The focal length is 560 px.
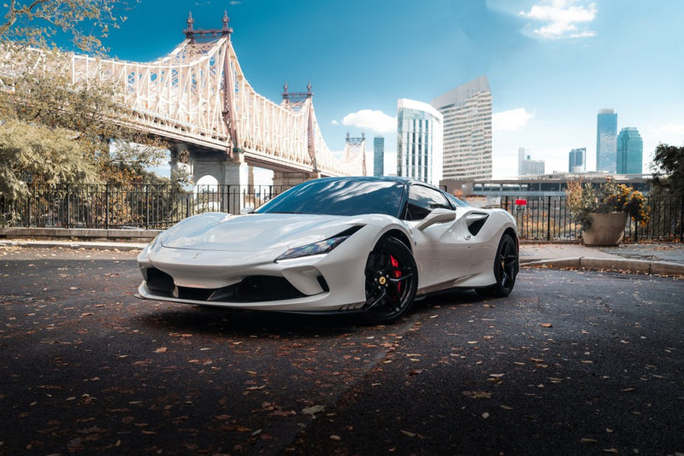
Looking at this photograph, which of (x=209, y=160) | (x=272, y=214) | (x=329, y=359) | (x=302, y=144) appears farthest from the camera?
(x=302, y=144)

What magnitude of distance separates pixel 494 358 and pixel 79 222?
14.2 meters

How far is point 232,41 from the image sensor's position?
1859 inches

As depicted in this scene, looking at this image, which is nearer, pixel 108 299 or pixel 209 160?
pixel 108 299

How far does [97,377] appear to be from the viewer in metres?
2.70

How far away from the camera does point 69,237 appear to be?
14156mm

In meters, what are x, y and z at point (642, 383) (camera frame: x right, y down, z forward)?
(1.46, 0.76, 2.72)

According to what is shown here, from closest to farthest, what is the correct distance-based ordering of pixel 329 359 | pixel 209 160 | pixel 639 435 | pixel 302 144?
pixel 639 435, pixel 329 359, pixel 209 160, pixel 302 144

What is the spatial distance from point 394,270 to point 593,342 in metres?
1.41

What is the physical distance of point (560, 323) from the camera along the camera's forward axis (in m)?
4.22

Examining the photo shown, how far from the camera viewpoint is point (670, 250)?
11.4 meters

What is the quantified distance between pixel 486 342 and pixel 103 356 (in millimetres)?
2275

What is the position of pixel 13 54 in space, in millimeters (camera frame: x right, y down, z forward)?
(-9820, -5197, 16781)

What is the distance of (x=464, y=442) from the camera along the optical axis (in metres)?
2.00

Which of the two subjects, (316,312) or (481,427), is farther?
(316,312)

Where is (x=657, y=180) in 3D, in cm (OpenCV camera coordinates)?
(994, -149, 1767)

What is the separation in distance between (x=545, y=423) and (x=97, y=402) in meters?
1.83

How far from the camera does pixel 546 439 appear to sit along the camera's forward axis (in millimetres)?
2041

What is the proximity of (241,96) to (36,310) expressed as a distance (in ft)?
153

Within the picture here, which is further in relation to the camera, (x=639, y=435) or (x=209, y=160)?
(x=209, y=160)

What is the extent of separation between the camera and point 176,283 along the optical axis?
3730mm

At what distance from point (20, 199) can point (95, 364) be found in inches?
552

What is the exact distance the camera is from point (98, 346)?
3338 mm
